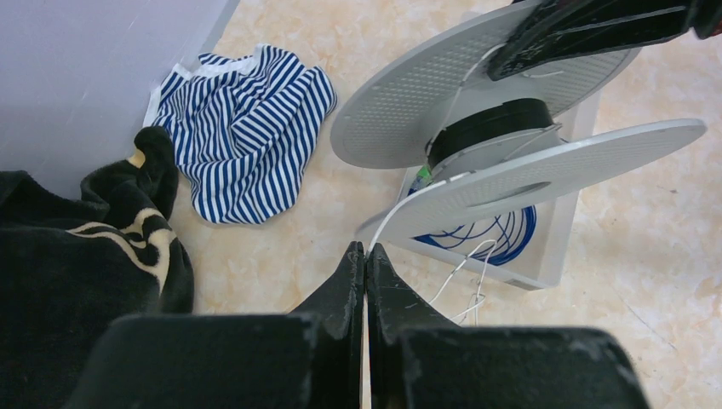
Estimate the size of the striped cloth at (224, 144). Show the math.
Actual size ≈ 23.0 cm
Endpoints: (197, 210), (266, 45)
Size in pixels = √((266 - 197)² + (210 - 45)²) = 179 px
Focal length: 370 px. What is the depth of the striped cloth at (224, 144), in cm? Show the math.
Distance from the camera = focal length · actual size / size in pixels = 370 · 23.0 / 179 = 47.5 cm
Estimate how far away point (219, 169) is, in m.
0.416
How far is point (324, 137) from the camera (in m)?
0.471
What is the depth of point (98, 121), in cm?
43.8
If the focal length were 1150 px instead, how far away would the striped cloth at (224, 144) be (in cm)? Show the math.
Distance from the camera = focal length · actual size / size in pixels = 1150 · 23.0 / 179 = 147.8 cm
